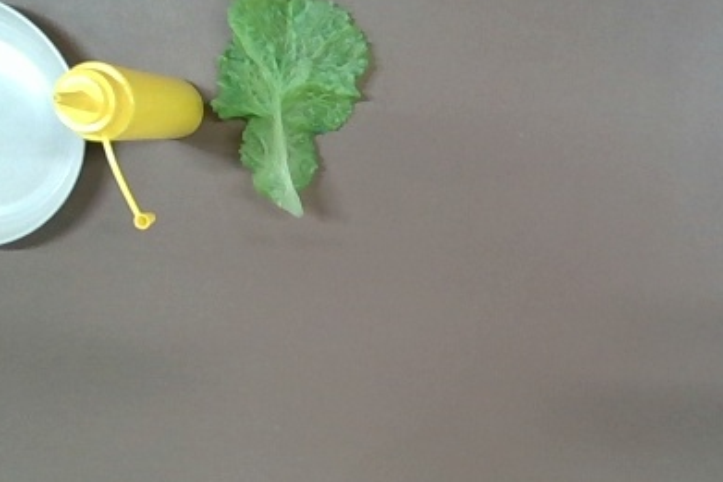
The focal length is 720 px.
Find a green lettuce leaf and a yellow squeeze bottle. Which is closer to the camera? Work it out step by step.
Green lettuce leaf: pixel (293, 63), depth ≈ 54.6 cm
Yellow squeeze bottle: pixel (108, 102), depth ≈ 42.4 cm
Comparison: 42.4 < 54.6
Closer: yellow squeeze bottle
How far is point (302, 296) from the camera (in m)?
0.596
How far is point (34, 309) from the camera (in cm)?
60.4
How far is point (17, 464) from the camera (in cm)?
63.0
